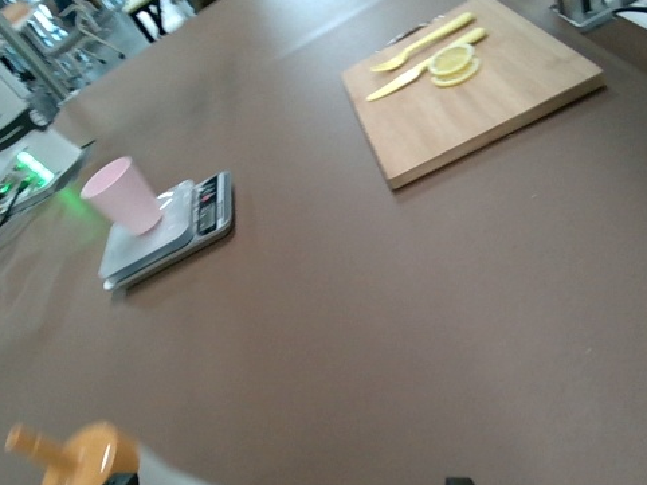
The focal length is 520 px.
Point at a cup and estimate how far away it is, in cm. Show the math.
Pixel: (124, 195)
Opposite edges: (101, 169), (144, 233)
Span in pixels = √((144 - 101)² + (233 - 169)²) = 77 px
True span ≈ 9.9 cm
Depth = focal length × true span / span in pixels = 520 × 9.9 / 77 = 66.9 cm
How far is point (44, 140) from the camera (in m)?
1.158
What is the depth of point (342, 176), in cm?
64.2
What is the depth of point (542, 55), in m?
0.578
